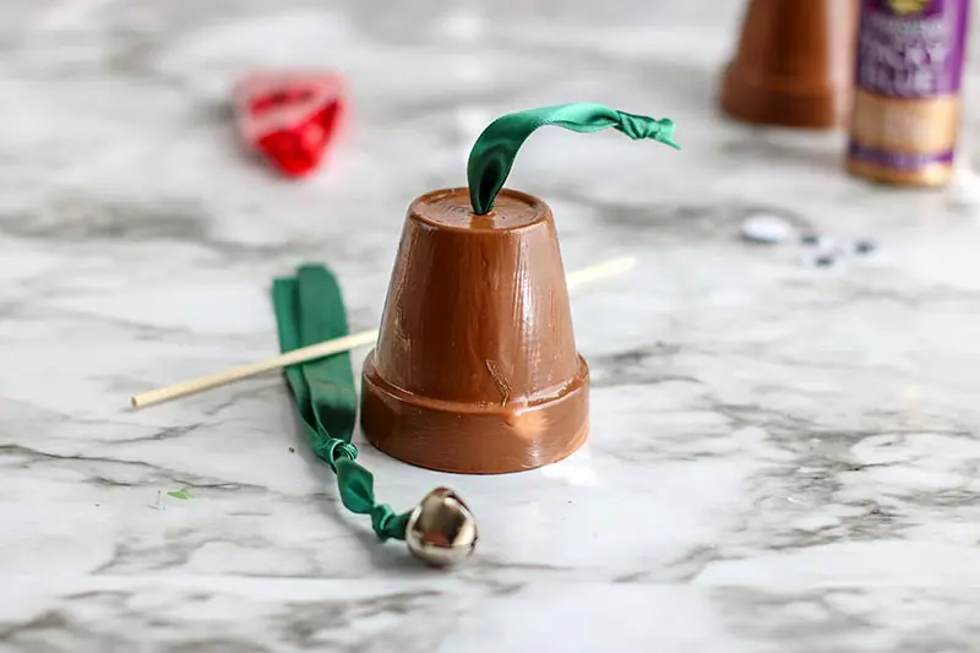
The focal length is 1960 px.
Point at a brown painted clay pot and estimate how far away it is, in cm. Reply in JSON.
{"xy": [477, 343], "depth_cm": 50.6}
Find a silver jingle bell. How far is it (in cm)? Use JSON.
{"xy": [441, 529], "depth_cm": 47.2}
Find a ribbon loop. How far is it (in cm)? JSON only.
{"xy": [526, 123], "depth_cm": 49.1}
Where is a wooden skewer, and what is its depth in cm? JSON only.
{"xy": [332, 348], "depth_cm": 57.1}
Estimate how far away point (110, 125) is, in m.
0.808
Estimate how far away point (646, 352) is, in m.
0.595
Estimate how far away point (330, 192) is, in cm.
73.5
